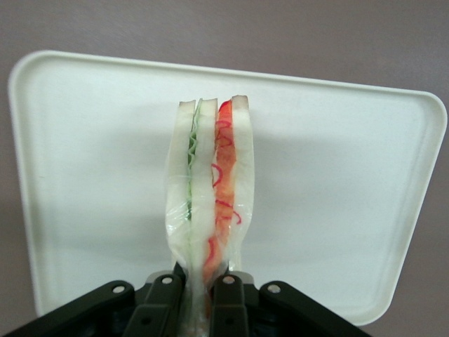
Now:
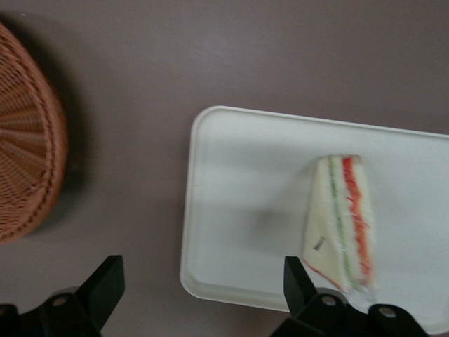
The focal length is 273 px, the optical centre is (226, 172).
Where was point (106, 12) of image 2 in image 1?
out of view
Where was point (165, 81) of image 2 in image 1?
out of view
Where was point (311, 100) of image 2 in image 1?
[187, 42]
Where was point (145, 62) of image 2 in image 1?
out of view
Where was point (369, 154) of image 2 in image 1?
[273, 115]
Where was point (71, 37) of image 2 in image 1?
out of view
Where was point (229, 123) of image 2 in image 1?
[72, 80]
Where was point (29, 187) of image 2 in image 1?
out of view
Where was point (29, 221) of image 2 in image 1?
out of view
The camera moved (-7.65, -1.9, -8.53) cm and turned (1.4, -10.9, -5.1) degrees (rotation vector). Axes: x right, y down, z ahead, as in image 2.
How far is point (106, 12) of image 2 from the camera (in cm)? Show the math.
Same point in image 1: out of view, so can't triangulate
Depth ≈ 30.4 cm
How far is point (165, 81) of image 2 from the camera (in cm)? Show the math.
Same point in image 1: out of view, so can't triangulate
Depth ≈ 31.9 cm
